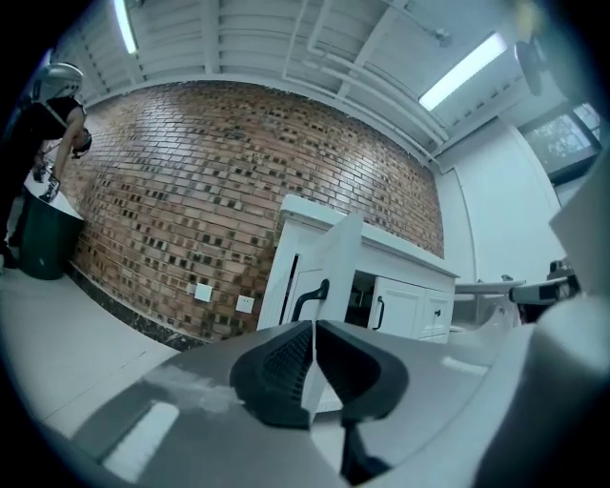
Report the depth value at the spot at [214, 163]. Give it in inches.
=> Roughly 31.6 in
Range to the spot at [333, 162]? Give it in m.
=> Roughly 1.046 m
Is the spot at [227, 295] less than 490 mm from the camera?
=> No
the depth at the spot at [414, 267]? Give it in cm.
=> Roughly 50.8 cm
